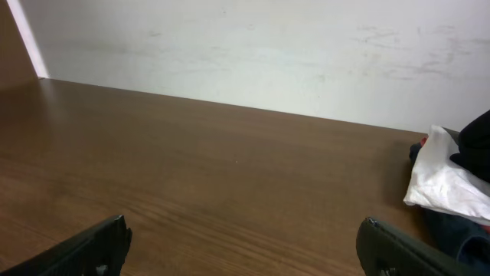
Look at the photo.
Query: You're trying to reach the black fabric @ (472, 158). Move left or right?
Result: right
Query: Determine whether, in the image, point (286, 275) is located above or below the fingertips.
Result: Below
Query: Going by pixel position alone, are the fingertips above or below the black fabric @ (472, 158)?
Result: Below
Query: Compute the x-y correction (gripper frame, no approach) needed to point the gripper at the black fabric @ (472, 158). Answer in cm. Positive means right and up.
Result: 26.1, -6.8
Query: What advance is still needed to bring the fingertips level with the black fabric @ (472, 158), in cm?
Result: 17.7
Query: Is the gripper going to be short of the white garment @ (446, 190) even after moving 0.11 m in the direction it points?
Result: Yep
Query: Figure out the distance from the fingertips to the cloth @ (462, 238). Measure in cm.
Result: 28.0
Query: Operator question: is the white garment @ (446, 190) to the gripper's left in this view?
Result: Nope
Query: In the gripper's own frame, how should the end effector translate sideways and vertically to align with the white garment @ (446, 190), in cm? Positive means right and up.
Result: 23.5, -10.3
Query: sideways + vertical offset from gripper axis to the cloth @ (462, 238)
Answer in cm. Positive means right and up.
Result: 22.2, -12.7
